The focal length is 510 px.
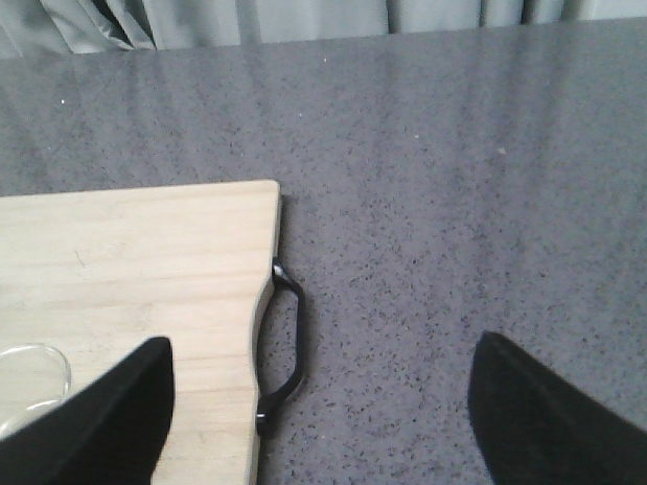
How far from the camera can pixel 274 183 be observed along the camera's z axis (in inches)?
14.90

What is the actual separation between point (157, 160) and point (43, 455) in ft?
1.341

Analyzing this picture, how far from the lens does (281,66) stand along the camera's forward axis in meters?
0.585

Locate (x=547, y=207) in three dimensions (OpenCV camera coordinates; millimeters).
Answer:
(158, -25, 362)

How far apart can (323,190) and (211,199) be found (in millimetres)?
86

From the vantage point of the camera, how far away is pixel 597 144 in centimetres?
41.5

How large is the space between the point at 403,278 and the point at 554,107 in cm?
25.9

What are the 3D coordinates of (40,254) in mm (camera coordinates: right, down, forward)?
(-185, 8, 340)

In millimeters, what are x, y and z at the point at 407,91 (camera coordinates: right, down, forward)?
(84, -152, 513)

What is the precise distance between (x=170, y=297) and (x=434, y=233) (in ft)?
0.581

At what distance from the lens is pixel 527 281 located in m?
0.313

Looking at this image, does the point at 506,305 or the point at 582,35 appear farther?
the point at 582,35

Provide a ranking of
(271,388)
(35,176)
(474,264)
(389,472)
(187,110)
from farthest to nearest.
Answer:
(187,110), (35,176), (474,264), (271,388), (389,472)

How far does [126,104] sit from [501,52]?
0.409m

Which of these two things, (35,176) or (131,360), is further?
(35,176)

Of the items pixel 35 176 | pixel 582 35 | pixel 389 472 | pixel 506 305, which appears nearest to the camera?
pixel 389 472

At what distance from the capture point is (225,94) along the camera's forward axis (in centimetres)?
53.9

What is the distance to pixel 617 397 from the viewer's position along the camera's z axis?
25.3 centimetres

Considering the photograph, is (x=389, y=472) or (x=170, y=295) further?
(x=170, y=295)

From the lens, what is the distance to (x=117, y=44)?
648 mm

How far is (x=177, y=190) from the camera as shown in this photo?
1.247 ft

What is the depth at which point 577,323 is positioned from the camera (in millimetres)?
287
